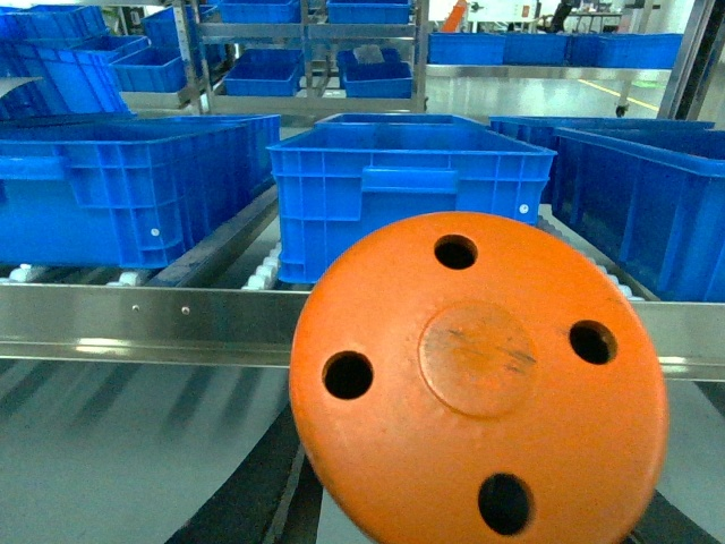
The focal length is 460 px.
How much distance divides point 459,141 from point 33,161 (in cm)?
68.2

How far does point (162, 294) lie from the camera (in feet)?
1.636

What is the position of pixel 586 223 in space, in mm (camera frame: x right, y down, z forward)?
(367, -97, 770)

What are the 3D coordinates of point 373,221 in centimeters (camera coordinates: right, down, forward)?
(0.3, -6.8, 52.1)

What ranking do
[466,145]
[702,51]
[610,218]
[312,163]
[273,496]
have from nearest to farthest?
[273,496] < [312,163] < [610,218] < [466,145] < [702,51]

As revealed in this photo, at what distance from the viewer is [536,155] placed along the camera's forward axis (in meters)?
0.484

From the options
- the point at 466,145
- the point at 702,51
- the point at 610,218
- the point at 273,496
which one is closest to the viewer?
the point at 273,496

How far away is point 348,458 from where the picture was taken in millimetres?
69

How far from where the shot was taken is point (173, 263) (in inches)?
21.97

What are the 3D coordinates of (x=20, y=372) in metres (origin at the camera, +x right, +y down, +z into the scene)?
(-0.725, 0.191, 0.937)

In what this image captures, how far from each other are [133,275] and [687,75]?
4.300 ft

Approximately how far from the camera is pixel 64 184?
54.1 centimetres

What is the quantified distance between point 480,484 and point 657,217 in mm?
596

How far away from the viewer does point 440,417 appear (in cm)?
7.2

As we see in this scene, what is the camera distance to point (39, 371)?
94.1cm

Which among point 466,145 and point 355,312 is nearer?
point 355,312

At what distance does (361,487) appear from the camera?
0.068 meters

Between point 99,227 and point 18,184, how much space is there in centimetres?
10.1

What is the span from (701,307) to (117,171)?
2.189ft

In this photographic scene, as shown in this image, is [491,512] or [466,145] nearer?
[491,512]

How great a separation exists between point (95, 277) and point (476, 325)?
0.752 m

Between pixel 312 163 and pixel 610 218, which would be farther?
pixel 610 218

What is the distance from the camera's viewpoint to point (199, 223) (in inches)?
26.60
